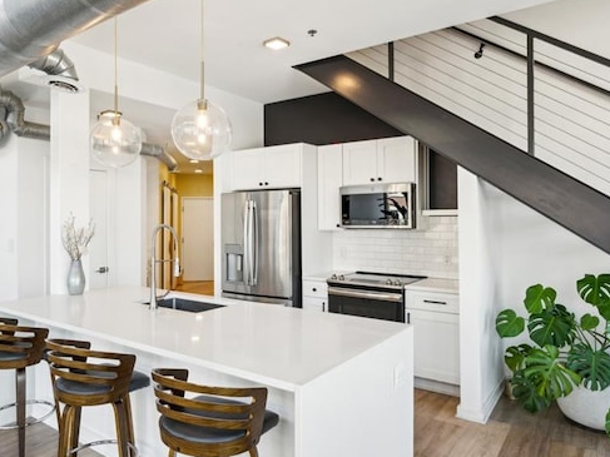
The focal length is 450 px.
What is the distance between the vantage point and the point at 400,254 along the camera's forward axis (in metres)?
4.72

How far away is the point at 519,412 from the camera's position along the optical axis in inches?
143

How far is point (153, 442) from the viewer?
8.62 ft

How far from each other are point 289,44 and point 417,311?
2.46 meters

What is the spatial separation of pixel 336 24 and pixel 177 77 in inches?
71.3

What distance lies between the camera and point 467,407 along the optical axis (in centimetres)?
348

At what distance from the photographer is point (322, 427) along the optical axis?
5.94ft

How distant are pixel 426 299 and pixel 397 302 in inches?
9.6

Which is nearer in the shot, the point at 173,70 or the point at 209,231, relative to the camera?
the point at 173,70

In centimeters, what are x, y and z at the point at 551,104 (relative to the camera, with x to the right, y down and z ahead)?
(205, -104, 394)

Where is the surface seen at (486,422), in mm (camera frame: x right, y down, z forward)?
(1317, 1415, 3437)

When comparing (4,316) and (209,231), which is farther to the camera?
(209,231)

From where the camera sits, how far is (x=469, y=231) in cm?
346

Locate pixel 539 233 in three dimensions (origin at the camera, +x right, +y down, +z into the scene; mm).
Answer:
(1985, 41, 4022)

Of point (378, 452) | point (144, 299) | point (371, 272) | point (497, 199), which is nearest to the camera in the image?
point (378, 452)

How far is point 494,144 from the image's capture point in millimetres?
3274

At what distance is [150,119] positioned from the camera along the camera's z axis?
4716 millimetres

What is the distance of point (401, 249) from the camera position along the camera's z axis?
471 cm

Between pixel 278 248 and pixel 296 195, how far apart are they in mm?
558

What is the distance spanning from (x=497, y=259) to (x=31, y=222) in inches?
178

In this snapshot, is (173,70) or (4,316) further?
(173,70)

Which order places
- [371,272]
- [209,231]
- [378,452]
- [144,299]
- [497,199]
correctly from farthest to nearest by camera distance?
[209,231] → [371,272] → [497,199] → [144,299] → [378,452]

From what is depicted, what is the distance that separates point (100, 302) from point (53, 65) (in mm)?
1646
